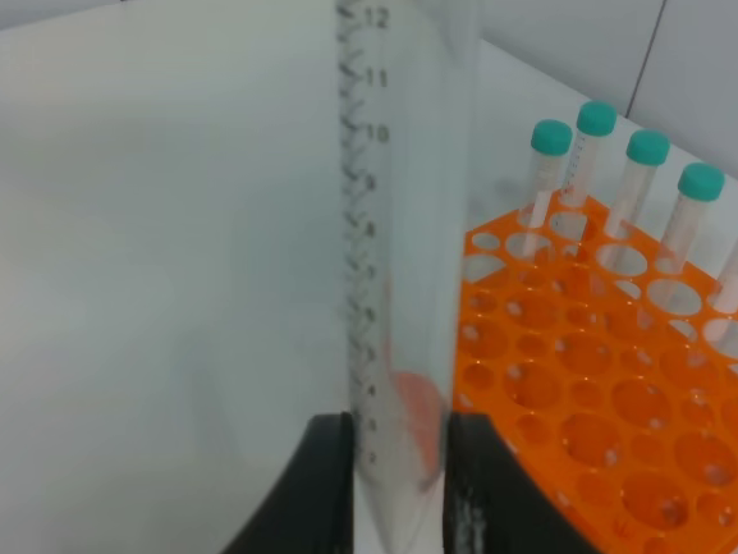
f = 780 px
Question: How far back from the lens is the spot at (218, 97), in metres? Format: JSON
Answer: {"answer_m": 0.636}

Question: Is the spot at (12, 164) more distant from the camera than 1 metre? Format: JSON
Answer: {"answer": false}

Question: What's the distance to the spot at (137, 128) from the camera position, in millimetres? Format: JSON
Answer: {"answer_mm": 597}

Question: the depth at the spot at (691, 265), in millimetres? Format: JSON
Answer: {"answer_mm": 478}

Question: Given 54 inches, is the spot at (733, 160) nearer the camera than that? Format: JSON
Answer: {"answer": true}

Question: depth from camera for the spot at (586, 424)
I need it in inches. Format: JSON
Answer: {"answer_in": 14.9}

